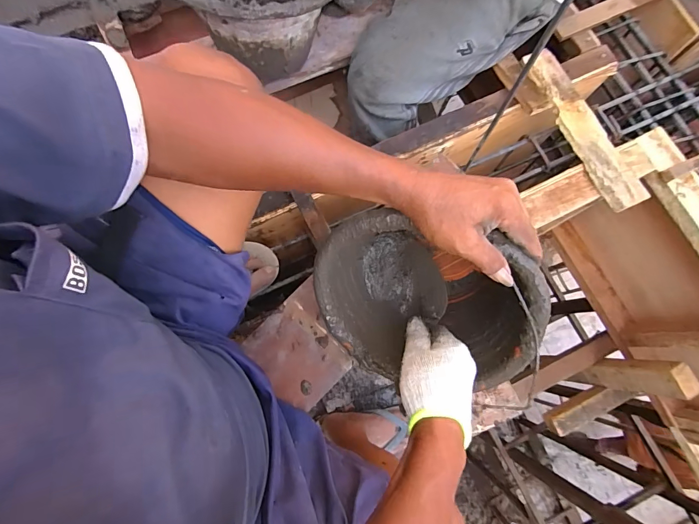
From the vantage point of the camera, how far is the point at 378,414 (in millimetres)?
931

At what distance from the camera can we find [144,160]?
26.8cm

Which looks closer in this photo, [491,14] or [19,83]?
[19,83]

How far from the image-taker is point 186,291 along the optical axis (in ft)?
1.255

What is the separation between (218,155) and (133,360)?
0.166 metres

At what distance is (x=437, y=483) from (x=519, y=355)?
0.179 meters

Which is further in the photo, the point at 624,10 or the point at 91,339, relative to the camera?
the point at 624,10

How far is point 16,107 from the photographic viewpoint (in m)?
0.194

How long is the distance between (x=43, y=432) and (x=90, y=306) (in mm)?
84

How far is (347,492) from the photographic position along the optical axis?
0.490 meters

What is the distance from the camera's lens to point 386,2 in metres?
0.731

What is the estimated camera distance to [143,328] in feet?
0.968

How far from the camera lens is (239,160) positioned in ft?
0.954

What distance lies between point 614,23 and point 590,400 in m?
0.909

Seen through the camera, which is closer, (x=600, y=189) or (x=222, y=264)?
(x=222, y=264)

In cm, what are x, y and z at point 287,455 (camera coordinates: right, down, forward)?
(-7.5, 23.5, 45.3)

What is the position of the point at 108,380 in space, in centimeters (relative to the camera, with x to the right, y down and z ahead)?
(-16.3, 8.0, 25.1)

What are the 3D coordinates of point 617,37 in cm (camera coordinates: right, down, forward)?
(61.8, -51.9, 85.7)

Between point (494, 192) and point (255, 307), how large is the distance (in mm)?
477

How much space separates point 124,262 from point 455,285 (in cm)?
43.9

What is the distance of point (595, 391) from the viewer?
1017 millimetres

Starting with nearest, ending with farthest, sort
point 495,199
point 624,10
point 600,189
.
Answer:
point 495,199 < point 600,189 < point 624,10

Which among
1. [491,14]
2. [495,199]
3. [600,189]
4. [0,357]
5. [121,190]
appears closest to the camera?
[0,357]
